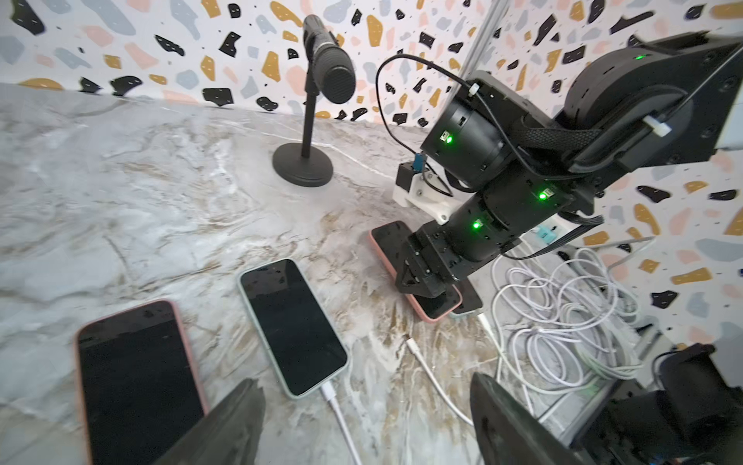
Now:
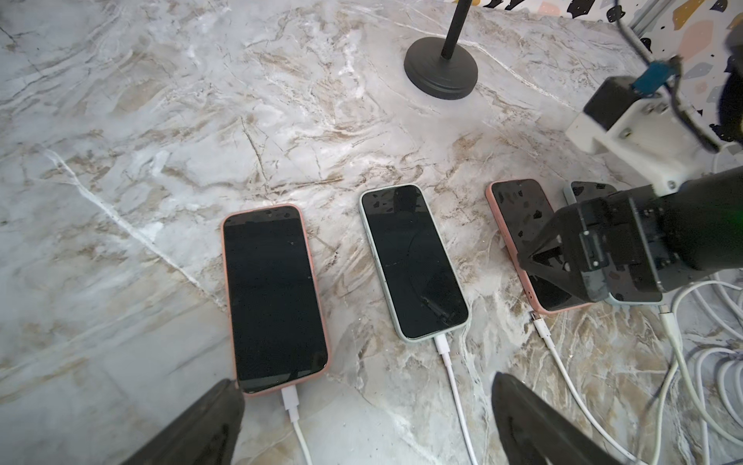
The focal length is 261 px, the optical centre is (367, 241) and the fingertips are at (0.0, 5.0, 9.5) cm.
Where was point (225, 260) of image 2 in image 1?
[79, 376]
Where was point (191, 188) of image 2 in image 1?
[31, 306]
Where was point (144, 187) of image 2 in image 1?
out of view
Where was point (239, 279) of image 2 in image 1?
[97, 392]
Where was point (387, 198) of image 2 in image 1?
[264, 275]
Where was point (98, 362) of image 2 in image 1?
out of view
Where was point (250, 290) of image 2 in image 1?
[112, 400]
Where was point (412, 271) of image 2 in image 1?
[293, 334]
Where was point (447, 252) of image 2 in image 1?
[324, 309]
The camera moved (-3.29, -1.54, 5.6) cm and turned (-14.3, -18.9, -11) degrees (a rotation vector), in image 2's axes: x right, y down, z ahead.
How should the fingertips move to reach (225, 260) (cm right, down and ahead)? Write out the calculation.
In image 1: (79, 376)
Lens distortion: small, but non-square pixels can throw off triangulation
Depth by eye ≈ 21.7 cm
Right of the camera = (x - centre x) × depth / focal length = (225 - 367) × 21.7 / 261 = -11.8 cm
Down from the camera = (y - centre y) × depth / focal length = (260 - 241) × 21.7 / 261 = 1.6 cm
From the fingertips = (right, down, depth) - fingertips = (-11.8, 1.6, 21.7) - (0.0, 5.0, 9.5) = (-11.8, -3.4, 12.2) cm
Between the fingers? no
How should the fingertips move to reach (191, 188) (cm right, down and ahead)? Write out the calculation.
In image 1: (31, 306)
Lens distortion: small
Without the rotation = (31, 306) rotated by (14.3, 18.9, 11) degrees = (197, 191)
Parallax in x = 197 - 191 = 6 px, too small to triangulate
Depth by eye ≈ 24.8 cm
Right of the camera ≈ -16.7 cm
Down from the camera ≈ -4.8 cm
From the fingertips = (right, down, depth) - fingertips = (-16.7, -4.8, 24.8) - (0.0, 5.0, 9.5) = (-16.7, -9.8, 15.3) cm
Between the fingers? no
